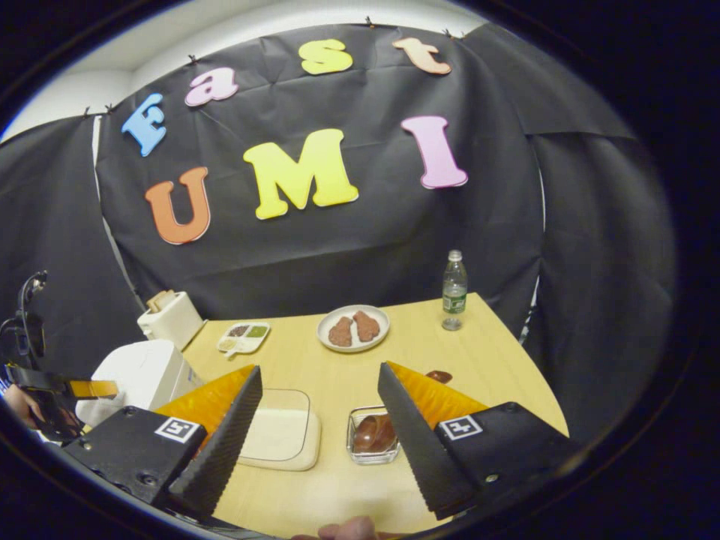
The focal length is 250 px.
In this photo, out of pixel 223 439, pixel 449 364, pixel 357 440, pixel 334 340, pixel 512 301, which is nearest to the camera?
pixel 223 439

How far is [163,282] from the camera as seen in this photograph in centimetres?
75.1

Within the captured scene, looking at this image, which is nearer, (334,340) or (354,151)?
(334,340)

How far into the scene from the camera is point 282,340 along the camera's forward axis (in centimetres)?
65.6

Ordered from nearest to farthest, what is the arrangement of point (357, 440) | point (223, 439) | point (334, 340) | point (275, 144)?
1. point (223, 439)
2. point (357, 440)
3. point (334, 340)
4. point (275, 144)

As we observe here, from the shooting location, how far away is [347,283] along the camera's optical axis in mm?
841

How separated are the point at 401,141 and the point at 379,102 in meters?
0.195

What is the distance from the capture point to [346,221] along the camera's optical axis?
782 mm

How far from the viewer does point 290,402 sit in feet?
1.346

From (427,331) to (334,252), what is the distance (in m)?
0.414

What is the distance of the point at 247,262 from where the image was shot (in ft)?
2.622

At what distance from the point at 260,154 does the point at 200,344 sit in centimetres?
78.9

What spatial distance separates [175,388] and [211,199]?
0.733 metres

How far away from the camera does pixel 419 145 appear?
2.292 ft

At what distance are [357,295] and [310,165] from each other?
1.775 ft

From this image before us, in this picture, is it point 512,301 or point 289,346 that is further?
point 512,301

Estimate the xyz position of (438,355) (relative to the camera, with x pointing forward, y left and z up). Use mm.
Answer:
(508, -190, -219)

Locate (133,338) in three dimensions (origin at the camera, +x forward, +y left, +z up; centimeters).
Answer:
(64.1, 94.4, -33.9)

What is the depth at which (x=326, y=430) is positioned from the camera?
34.5 centimetres

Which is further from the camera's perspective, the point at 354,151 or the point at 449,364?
the point at 354,151

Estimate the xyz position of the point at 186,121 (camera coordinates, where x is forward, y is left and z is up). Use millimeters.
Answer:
(585, 642, 691)

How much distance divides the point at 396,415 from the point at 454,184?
81.9 centimetres

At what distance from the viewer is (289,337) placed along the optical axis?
664 mm
